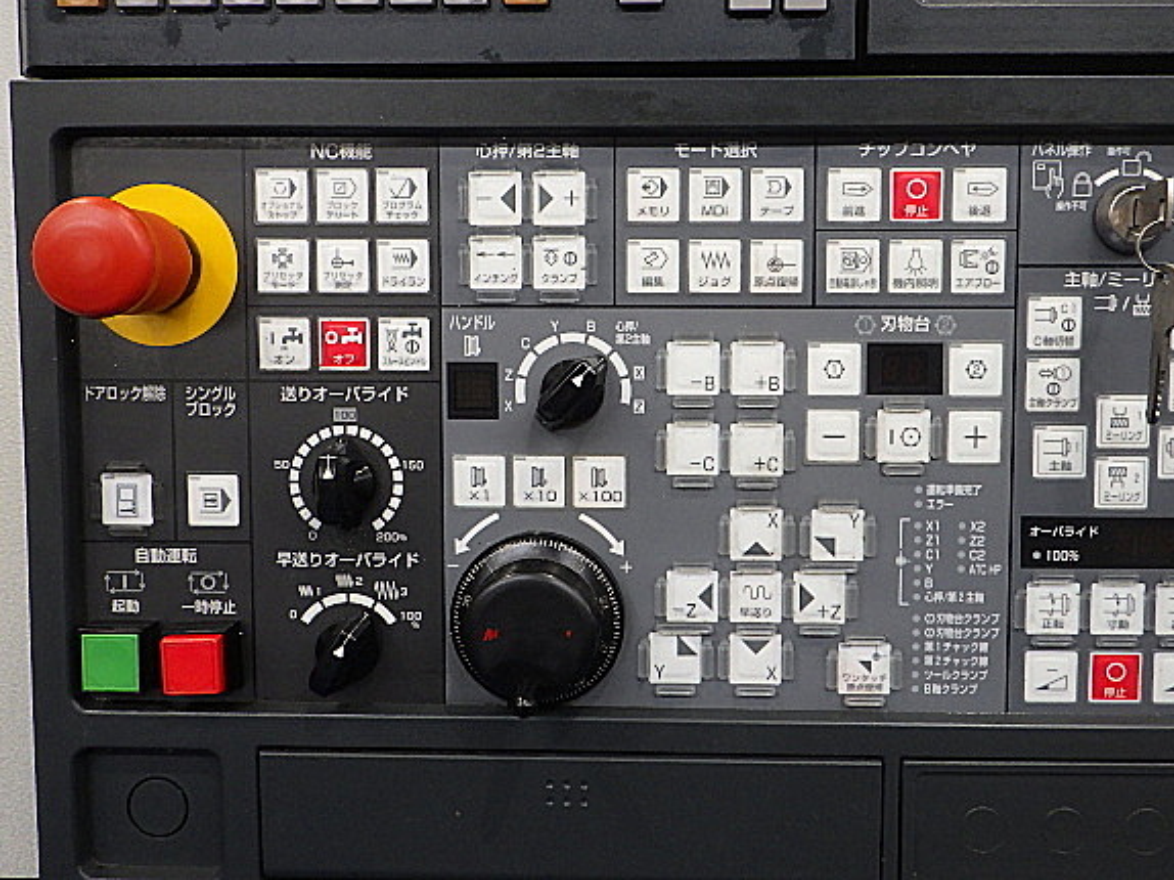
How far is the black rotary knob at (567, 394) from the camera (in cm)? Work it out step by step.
Endpoints: (571, 358), (571, 429)
Physical span ≈ 2.5 cm
Apparent span = 429 - 358 = 71 px
Focal length ≈ 1060 px
Depth = focal length × physical span / apparent span = 1060 × 2.5 / 71 = 37.3 cm
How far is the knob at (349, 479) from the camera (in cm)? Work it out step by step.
Endpoints: (345, 440), (345, 530)
Physical span ≈ 3.2 cm
Apparent span = 530 - 440 = 90 px
Depth = focal length × physical span / apparent span = 1060 × 3.2 / 90 = 37.7 cm
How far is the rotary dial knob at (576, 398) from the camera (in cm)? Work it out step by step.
Endpoints: (571, 358), (571, 429)
Physical span ≈ 2.5 cm
Apparent span = 429 - 358 = 71 px
Depth = focal length × physical span / apparent span = 1060 × 2.5 / 71 = 37.3 cm
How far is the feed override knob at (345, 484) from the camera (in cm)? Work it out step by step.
Endpoints: (343, 439), (343, 530)
Physical span ≈ 3.3 cm
Apparent span = 530 - 439 = 91 px
Depth = focal length × physical span / apparent span = 1060 × 3.3 / 91 = 38.4 cm
